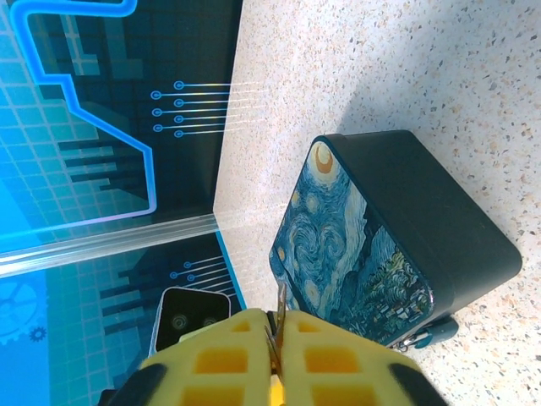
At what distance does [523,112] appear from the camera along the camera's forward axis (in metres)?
0.173

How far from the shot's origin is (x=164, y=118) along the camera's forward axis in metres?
0.618

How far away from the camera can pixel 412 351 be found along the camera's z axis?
0.919 feet

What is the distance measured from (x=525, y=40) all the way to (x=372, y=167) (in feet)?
0.318

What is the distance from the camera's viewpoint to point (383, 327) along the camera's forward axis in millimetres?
192

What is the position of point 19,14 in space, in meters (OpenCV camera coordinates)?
(-0.320, -0.243, 0.417)

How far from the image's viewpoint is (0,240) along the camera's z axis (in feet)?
2.351

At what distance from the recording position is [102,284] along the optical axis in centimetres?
78.0

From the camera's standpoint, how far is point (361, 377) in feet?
0.195

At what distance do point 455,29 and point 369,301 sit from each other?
0.173 meters

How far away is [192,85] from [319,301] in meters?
0.470

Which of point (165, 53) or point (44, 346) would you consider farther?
point (44, 346)

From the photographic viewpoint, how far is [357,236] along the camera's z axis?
19.9cm

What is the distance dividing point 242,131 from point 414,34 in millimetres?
378

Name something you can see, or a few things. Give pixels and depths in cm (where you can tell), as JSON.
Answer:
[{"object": "key", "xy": [281, 303]}, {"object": "small bluish padlock", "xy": [433, 331], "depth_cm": 22.5}, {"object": "Starry Night box", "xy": [363, 254], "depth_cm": 19.6}]

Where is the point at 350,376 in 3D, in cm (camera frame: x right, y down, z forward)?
(1.4, 3.1, 5.9)

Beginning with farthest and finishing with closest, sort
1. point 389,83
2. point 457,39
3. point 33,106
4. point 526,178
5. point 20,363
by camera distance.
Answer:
1. point 20,363
2. point 33,106
3. point 389,83
4. point 457,39
5. point 526,178

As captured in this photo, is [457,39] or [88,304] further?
[88,304]
